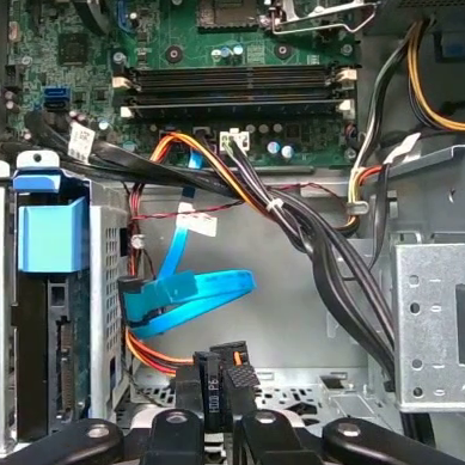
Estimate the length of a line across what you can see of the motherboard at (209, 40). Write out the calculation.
Real size ≈ 24.0 cm
Opposite edges: (10, 40), (355, 40)
Size in the image = 355 - 10 = 345 px
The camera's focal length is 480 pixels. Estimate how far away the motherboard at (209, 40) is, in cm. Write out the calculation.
Distance from the camera = focal length × real size / size in the image = 480 × 24.0 / 345 = 33.4 cm
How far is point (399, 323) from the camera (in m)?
0.171
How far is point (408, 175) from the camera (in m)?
0.238
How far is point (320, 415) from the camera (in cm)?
27.1
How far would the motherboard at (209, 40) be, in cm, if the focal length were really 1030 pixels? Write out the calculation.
Distance from the camera = focal length × real size / size in the image = 1030 × 24.0 / 345 = 71.7 cm
